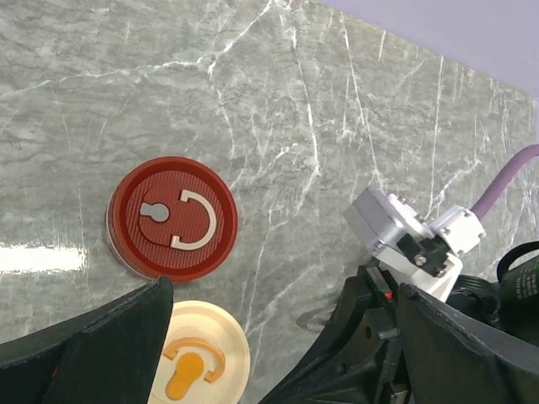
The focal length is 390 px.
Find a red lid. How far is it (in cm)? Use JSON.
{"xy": [173, 219], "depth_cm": 35.6}
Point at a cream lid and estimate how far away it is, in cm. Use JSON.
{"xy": [192, 366], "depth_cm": 34.6}
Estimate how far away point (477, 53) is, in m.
0.738
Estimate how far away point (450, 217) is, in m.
0.195
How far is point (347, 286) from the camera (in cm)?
25.4
